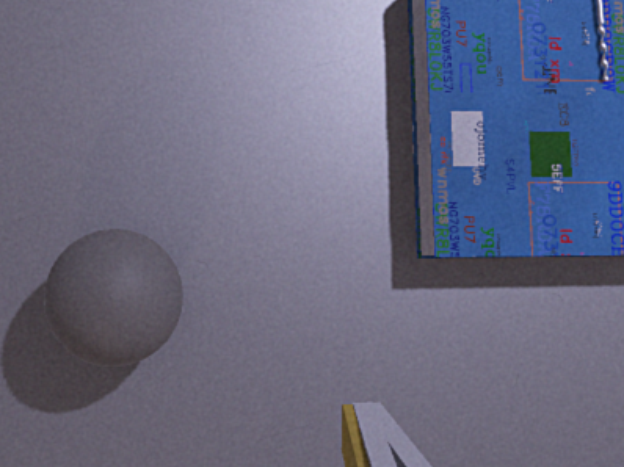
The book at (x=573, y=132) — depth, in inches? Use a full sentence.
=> The z-distance from the camera to the book at (x=573, y=132) is 13.0 in.
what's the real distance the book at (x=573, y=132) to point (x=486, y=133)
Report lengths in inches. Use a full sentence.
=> Point (x=486, y=133) lies at a distance from the book at (x=573, y=132) of about 1.7 in.
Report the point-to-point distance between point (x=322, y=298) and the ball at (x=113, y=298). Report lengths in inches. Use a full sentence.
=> In the real scene, point (x=322, y=298) and the ball at (x=113, y=298) are separated by 4.2 in, point to point.
